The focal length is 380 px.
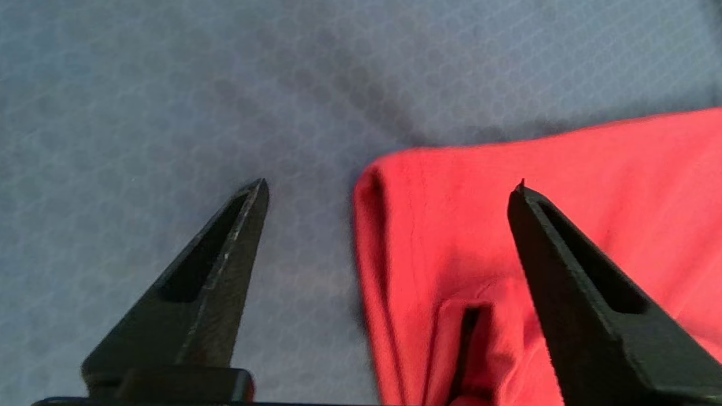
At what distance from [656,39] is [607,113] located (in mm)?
51

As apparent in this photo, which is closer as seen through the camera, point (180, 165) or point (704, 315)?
point (180, 165)

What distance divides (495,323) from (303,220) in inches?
3.48

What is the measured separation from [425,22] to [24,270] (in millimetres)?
156

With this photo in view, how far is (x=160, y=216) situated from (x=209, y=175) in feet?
0.064

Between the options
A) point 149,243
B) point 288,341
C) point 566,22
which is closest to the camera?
point 149,243

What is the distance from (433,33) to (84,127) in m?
0.123

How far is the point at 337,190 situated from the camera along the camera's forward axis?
0.139 metres

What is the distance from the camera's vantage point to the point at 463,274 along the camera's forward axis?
160 mm

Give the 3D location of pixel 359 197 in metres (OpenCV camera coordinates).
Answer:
(-0.001, -0.002, 0.141)

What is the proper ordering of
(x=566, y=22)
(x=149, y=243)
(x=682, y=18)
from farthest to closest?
(x=682, y=18) > (x=566, y=22) > (x=149, y=243)

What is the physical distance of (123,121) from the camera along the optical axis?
0.112m

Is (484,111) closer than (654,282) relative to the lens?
Yes

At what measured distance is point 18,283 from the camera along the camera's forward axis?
0.109 m

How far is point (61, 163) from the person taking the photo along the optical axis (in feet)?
0.354

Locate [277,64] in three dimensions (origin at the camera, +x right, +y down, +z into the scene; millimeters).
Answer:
(-28, -46, 126)

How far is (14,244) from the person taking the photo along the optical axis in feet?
0.351

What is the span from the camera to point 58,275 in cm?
11.1

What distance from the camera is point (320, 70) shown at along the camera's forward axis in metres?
0.131

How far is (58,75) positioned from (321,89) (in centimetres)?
7.7

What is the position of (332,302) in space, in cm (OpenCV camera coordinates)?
(-1.1, 3.9, 14.4)

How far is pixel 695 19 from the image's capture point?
0.205 m

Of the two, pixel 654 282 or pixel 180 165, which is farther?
pixel 654 282
